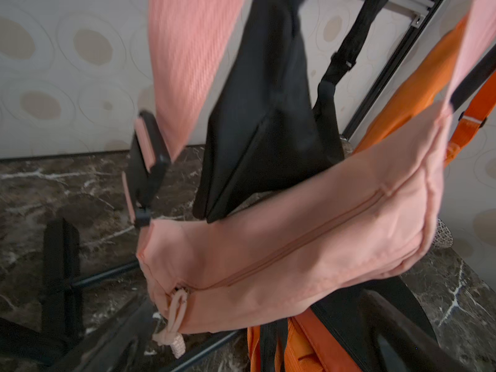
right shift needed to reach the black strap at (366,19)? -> yep
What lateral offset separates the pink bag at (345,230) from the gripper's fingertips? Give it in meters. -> right by 0.054
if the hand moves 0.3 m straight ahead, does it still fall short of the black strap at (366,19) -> nope
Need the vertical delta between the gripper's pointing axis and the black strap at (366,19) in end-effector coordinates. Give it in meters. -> up by 0.134
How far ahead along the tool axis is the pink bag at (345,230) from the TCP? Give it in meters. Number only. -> 0.038
